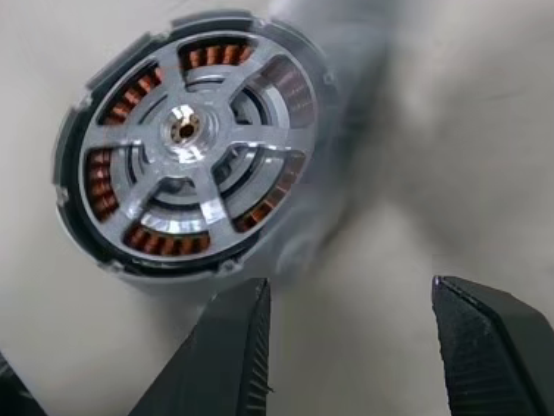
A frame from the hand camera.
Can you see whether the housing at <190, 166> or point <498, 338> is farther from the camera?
the housing at <190, 166>
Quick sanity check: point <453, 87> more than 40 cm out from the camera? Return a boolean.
false
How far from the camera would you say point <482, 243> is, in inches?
approximately 6.3 in
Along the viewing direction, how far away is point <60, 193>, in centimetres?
approximately 16.1 cm
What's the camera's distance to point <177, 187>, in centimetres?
approximately 15.9 cm
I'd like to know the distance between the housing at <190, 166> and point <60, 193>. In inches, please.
approximately 1.5 in
